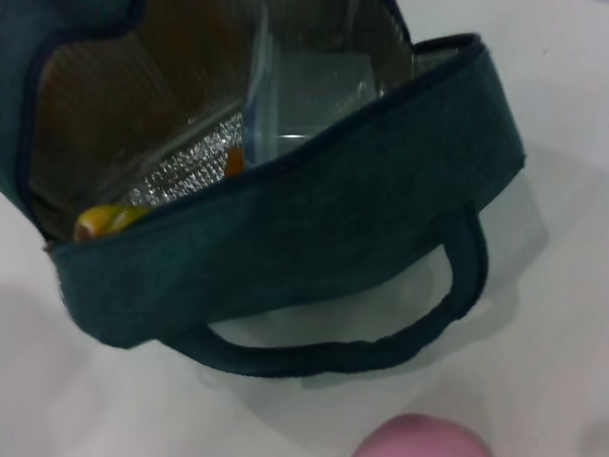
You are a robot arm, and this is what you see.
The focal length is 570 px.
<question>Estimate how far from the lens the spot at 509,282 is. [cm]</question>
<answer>Depth: 32.4 centimetres.</answer>
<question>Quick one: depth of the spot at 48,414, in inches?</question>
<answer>Around 14.0 inches.</answer>
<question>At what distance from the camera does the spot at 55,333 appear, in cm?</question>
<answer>Somewhere near 38.5 centimetres.</answer>
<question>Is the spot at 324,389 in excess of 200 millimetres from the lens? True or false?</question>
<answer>True.</answer>
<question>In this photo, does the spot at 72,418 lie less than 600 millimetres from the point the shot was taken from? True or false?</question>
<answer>True.</answer>
